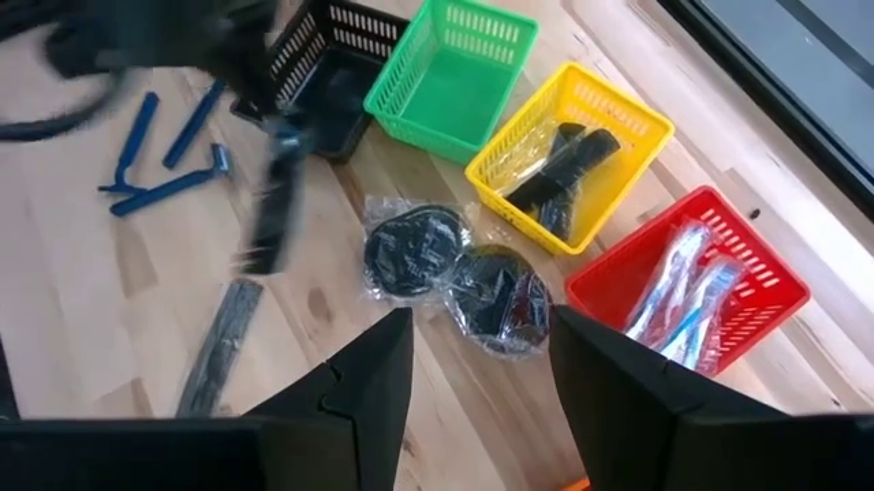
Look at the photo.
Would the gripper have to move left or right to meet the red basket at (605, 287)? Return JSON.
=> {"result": "right"}
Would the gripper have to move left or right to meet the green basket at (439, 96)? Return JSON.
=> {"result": "left"}
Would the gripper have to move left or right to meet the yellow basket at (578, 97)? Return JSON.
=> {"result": "right"}
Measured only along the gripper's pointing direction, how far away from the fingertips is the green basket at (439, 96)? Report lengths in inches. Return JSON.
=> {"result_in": 15.1}
